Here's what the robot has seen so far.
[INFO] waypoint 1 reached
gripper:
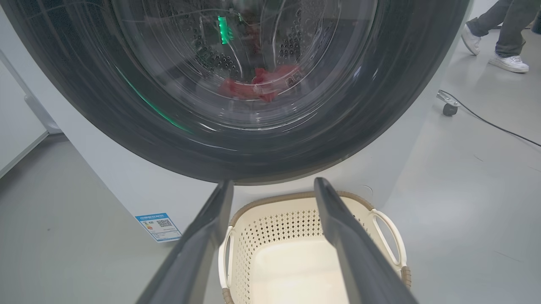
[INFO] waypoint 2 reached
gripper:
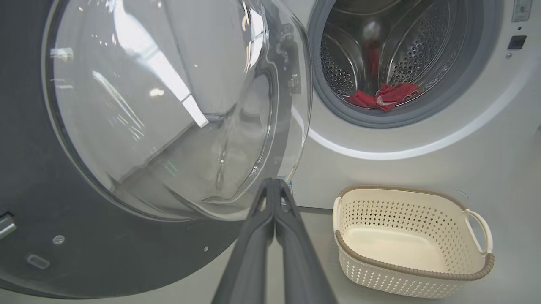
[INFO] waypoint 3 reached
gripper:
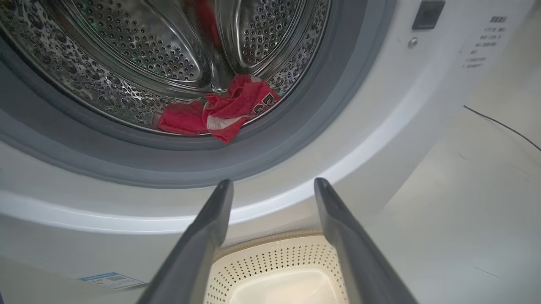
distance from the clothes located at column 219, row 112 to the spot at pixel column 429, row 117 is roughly 24.3cm
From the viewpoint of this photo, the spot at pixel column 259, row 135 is 24.5cm away.
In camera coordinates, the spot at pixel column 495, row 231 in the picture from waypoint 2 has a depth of 50.1cm.
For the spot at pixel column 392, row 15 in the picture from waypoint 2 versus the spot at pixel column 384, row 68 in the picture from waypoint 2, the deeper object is the spot at pixel column 384, row 68 in the picture from waypoint 2.
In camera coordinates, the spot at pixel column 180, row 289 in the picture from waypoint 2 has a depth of 49.5cm.
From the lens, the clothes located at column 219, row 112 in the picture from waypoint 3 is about 26.0cm away.
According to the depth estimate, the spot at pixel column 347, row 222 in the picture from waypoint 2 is 54.9cm from the camera.
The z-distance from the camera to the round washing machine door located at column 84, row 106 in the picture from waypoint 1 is 21.7cm.
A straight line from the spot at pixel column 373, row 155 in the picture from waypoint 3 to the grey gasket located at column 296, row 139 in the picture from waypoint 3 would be 10.4cm long.
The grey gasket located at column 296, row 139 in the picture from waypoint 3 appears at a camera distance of 22.4cm.
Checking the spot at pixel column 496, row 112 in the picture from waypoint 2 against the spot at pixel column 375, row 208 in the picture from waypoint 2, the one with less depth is the spot at pixel column 496, row 112 in the picture from waypoint 2.
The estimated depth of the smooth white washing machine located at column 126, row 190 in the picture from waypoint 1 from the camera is 35.9cm.
